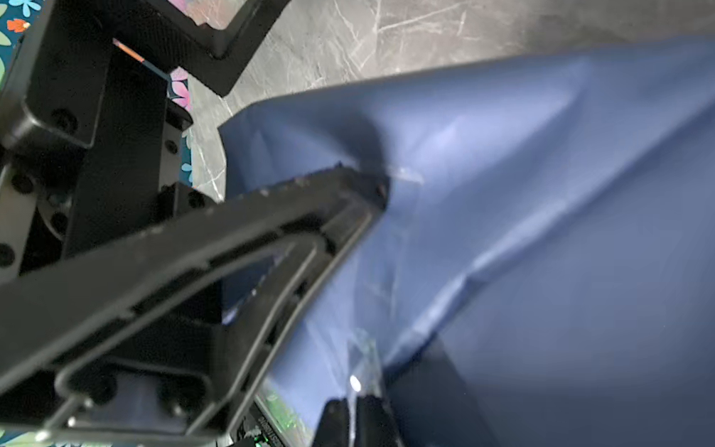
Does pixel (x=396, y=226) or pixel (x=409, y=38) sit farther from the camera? pixel (x=409, y=38)
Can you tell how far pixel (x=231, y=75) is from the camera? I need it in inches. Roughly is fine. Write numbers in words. seven inches
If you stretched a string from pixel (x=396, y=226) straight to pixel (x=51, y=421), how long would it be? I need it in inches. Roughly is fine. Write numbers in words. three inches
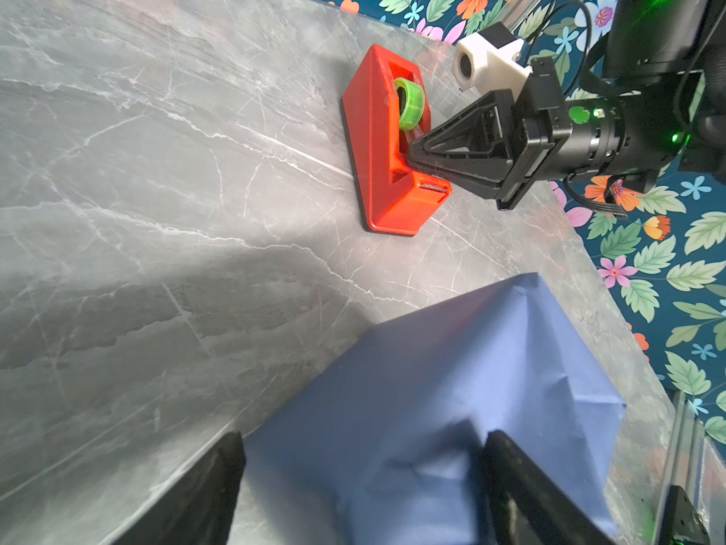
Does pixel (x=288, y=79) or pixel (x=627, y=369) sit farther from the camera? pixel (x=627, y=369)
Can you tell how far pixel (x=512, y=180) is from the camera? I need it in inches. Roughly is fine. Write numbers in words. nine inches
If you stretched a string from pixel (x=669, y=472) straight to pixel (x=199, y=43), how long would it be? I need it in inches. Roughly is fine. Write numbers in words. twenty-nine inches
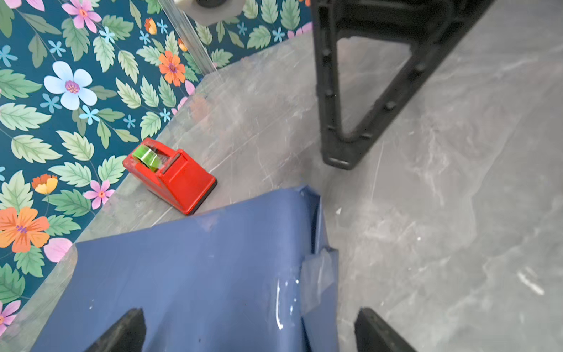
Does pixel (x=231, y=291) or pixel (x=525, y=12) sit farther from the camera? pixel (x=525, y=12)
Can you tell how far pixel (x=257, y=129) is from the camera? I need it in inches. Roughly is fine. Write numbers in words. fifteen inches
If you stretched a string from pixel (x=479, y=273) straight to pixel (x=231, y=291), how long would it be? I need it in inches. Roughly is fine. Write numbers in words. six inches
